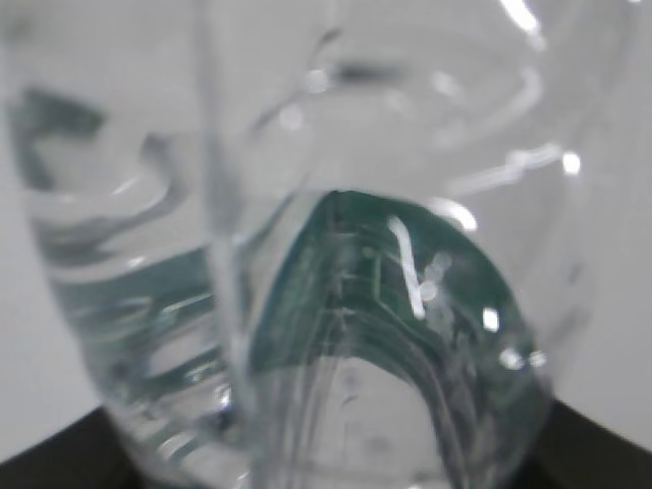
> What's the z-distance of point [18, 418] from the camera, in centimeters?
29 cm
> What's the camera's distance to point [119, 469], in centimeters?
6 cm
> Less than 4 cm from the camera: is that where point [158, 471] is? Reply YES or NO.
NO
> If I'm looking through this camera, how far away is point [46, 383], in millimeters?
318 mm
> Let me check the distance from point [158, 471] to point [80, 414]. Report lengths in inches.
13 in
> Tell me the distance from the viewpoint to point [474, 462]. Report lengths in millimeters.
88 mm
